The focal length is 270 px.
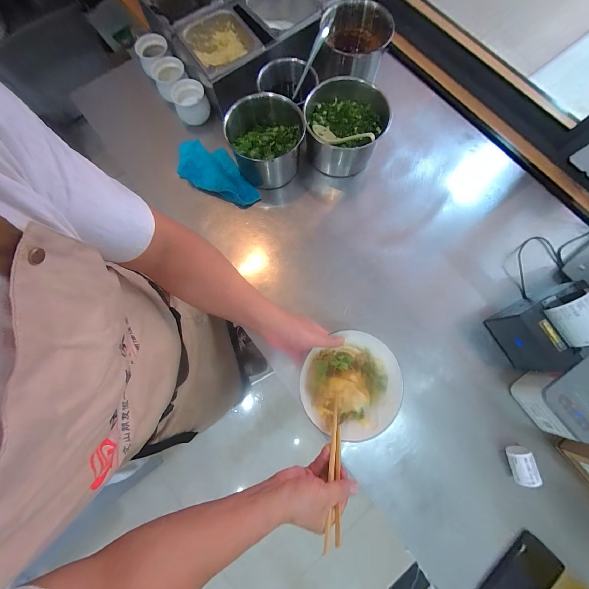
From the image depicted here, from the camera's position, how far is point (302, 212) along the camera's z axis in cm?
67.7

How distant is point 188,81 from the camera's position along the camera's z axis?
0.68m

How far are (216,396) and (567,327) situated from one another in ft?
2.46

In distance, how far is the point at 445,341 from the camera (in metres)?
0.61

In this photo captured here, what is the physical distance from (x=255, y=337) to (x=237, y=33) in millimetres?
1128

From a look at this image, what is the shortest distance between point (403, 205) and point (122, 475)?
1.14m

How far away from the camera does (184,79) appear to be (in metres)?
0.68

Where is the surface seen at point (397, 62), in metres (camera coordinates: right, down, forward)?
(0.278, -0.623, 0.713)

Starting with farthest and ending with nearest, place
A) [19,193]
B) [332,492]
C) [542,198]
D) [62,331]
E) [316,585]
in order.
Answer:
[316,585] > [542,198] > [332,492] > [62,331] > [19,193]

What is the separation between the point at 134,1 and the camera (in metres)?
0.85

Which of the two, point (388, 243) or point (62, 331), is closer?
point (62, 331)

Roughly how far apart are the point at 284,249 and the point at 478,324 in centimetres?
47.9

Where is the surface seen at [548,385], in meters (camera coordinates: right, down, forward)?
(0.475, 0.170, 0.496)

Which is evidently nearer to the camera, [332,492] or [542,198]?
[332,492]

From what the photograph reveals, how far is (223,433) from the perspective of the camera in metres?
1.35

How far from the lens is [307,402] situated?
0.49m

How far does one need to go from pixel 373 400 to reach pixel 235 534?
30.4 cm

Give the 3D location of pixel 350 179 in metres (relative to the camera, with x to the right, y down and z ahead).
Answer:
(0.144, -0.296, 0.684)

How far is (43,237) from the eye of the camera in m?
0.19

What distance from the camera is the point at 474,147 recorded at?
70.1cm

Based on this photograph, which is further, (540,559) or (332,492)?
(540,559)

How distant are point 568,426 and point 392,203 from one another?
22.26 inches

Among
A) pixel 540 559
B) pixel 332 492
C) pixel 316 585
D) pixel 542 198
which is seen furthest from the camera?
pixel 316 585
